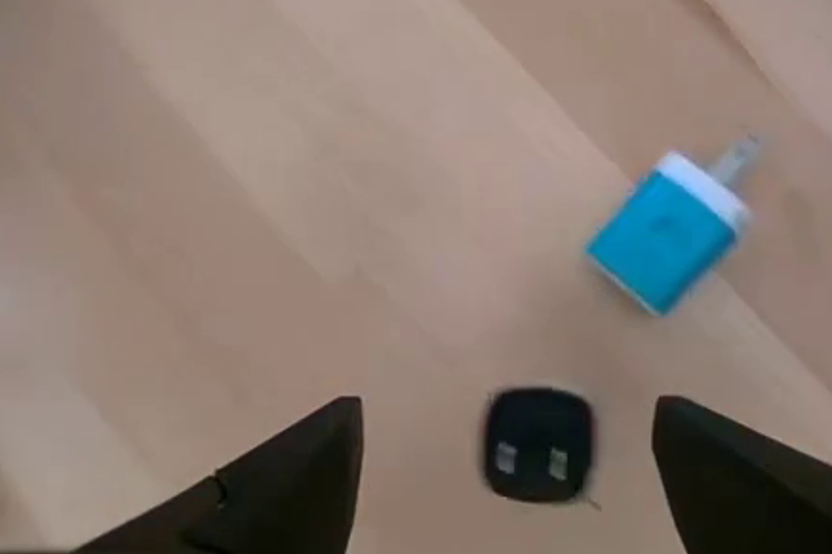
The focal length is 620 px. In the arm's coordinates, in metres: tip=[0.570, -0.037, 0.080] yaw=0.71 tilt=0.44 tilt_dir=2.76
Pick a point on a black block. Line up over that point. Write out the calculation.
Black block: at (537, 444)
Where the gripper would land: (540, 396)
Offset right in the picture ≈ -0.001 m
Offset up in the picture ≈ -0.011 m
Picture right, in the arm's axes = (cos(yaw), sin(yaw)) = (cos(0.71), sin(0.71)) = (0.758, 0.652)
Picture up, in the arm's axes = (-sin(yaw), cos(yaw)) = (-0.652, 0.758)
Move = offset right × picture right + offset up × picture up = -0.001 × (0.758, 0.652) + (-0.011) × (-0.652, 0.758) = (0.006, -0.009) m
Target = tip + move = (0.570, -0.037) + (0.006, -0.009) = (0.576, -0.046) m
Length of the move = √(0.006² + (-0.009)²) = 0.011 m
Lined up before the move (within 0.02 m)? 0.011 < 0.02, so yes
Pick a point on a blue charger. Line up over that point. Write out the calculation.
Blue charger: at (665, 233)
Where the gripper would land: (540, 396)
Offset right in the picture ≈ 0.032 m
Offset up in the picture ≈ 0.041 m
Picture right, in the arm's axes = (cos(yaw), sin(yaw)) = (cos(0.71), sin(0.71)) = (0.758, 0.652)
Picture up, in the arm's axes = (-sin(yaw), cos(yaw)) = (-0.652, 0.758)
Move = offset right × picture right + offset up × picture up = 0.032 × (0.758, 0.652) + 0.041 × (-0.652, 0.758) = (-0.002, 0.052) m
Target = tip + move = (0.570, -0.037) + (-0.002, 0.052) = (0.568, 0.015) m
Length of the move = √((-0.002)² + 0.052²) = 0.052 m
Lined up before the move (within 0.02 m)? 0.052 ≥ 0.02, so no
